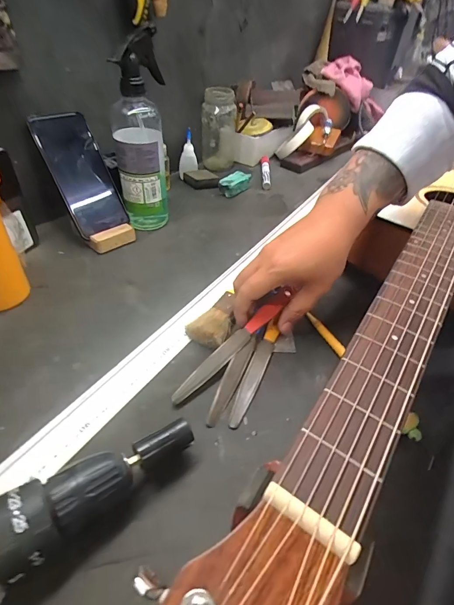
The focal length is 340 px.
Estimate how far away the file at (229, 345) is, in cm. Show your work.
Opposite edges: (173, 404), (288, 288)
Real size across the view ≈ 16.5 cm
Apparent size = sqrt((288 - 173)^2 + (404 - 288)^2) = 163 px
Depth = focal length * real size / apparent size = 340 * 16.5 / 163 = 34.4 cm
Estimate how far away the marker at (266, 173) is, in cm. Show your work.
Opposite edges: (264, 156), (266, 190)
Real size across the view ≈ 7.0 cm
Apparent size = sqrt((266 - 264)^2 + (190 - 156)^2) = 34 px
Depth = focal length * real size / apparent size = 340 * 7.0 / 34 = 70.0 cm
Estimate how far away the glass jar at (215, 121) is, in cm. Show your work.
Opposite edges: (218, 86), (218, 171)
Real size across the view ≈ 16.9 cm
Apparent size = 171 - 86 = 85 px
Depth = focal length * real size / apparent size = 340 * 16.9 / 85 = 67.6 cm
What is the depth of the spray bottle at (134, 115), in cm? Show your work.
Opposite edges: (135, 28), (143, 231)
Real size across the view ≈ 27.8 cm
Apparent size = sqrt((143 - 135)^2 + (231 - 28)^2) = 203 px
Depth = focal length * real size / apparent size = 340 * 27.8 / 203 = 46.6 cm
